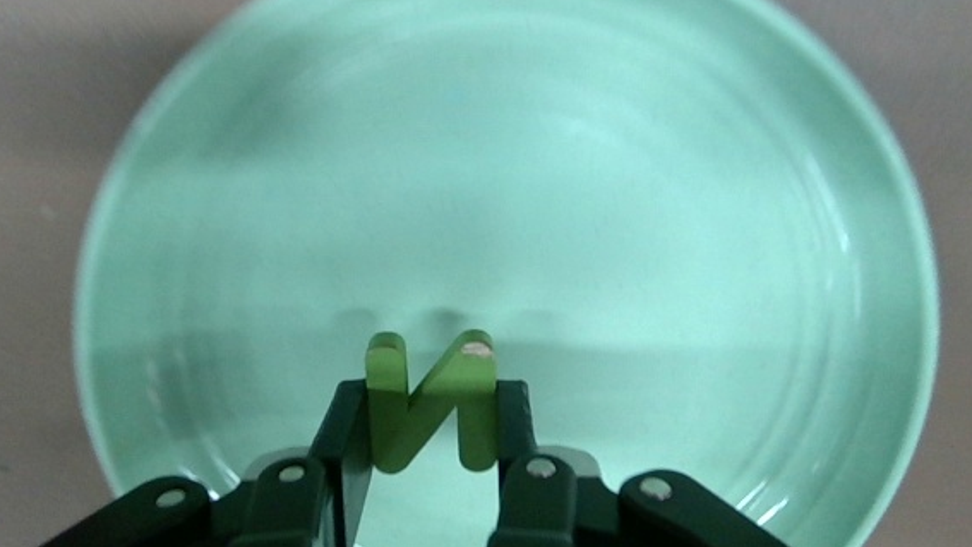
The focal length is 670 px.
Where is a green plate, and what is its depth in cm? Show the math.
Position in the image: (549, 138)
Opposite edges: (105, 181), (933, 273)
Span in pixels = √((933 - 105)² + (273 - 181)²) = 833 px
True span ≈ 18.3 cm
Distance = focal length · true span / span in pixels = 670 · 18.3 / 833 = 14.7 cm
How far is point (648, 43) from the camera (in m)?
0.154
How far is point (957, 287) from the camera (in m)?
0.176
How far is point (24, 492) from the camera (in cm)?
18.9
